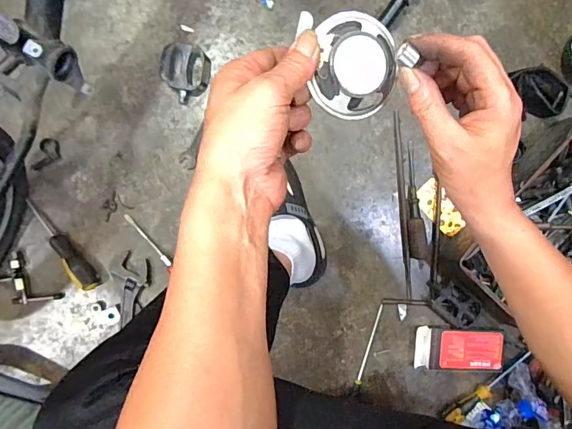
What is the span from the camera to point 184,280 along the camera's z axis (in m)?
0.271

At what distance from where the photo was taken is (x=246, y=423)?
0.245 meters

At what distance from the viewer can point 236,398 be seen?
24.7cm

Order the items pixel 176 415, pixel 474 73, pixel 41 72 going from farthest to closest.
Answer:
pixel 41 72 > pixel 474 73 > pixel 176 415

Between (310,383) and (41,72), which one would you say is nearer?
(41,72)

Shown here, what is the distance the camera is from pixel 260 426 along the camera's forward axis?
254 millimetres

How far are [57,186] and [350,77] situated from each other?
62.7 centimetres

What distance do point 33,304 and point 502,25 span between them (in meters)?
0.965

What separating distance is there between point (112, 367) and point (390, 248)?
0.563 meters

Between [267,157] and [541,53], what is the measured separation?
72.7 cm

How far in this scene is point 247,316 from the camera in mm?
274

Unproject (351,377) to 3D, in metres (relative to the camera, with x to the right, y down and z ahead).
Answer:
(0.127, 0.310, 0.763)

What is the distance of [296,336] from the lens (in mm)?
773

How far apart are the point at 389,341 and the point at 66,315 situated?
570 mm

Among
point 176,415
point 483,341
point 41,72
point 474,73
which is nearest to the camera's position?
point 176,415

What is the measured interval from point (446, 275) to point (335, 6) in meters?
0.521

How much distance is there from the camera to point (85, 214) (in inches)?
30.58

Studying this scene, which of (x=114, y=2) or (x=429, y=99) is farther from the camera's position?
(x=114, y=2)

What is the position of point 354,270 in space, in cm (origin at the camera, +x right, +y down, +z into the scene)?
(13.0, 10.8, 77.0)

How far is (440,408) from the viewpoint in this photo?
0.764 metres

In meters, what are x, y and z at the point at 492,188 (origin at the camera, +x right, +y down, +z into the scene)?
(0.157, -0.019, 0.302)

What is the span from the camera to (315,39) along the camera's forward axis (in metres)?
0.318
